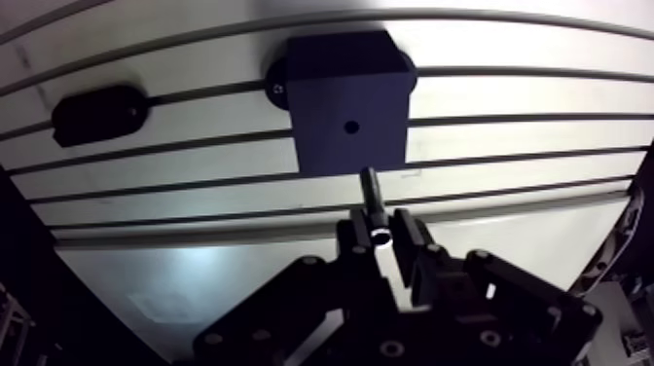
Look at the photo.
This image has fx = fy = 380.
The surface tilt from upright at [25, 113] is 90°.
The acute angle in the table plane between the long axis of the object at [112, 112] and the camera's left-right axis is 0°.
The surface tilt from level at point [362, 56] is 89°.
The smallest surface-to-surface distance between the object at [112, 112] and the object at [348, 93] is 13 cm.
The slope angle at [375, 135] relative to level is 2°.
